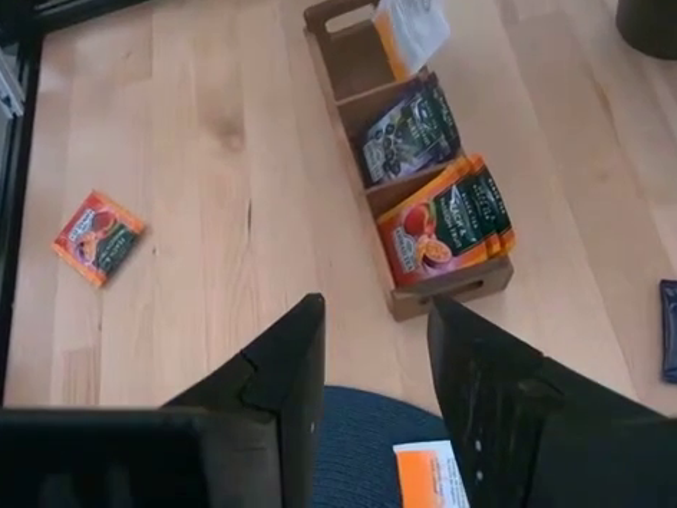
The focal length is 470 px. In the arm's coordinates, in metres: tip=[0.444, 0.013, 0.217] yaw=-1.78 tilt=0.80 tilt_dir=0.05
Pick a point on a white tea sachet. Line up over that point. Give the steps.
White tea sachet: at (410, 25)
Where the gripper would land: (434, 405)
Error right in the picture ≈ 0.008 m, after correcting for the viewing angle (in raw pixels, the point is left of the landing spot)
Error up in the picture ≈ 0.238 m
Picture right, in the arm's axes = (cos(yaw), sin(yaw)) = (cos(-1.78), sin(-1.78)) = (-0.208, -0.978)
Picture up, in the arm's axes = (-sin(yaw), cos(yaw)) = (0.978, -0.208)
Move = error right × picture right + error up × picture up = 0.008 × (-0.208, -0.978) + 0.238 × (0.978, -0.208) = (0.231, -0.057) m
New position = tip + move = (0.444, 0.013) + (0.231, -0.057) = (0.675, -0.044) m
Distance to move = √(0.231² + (-0.057)²) = 0.238 m
Lined up before moving (within 0.02 m)? 0.238 ≥ 0.02, so no
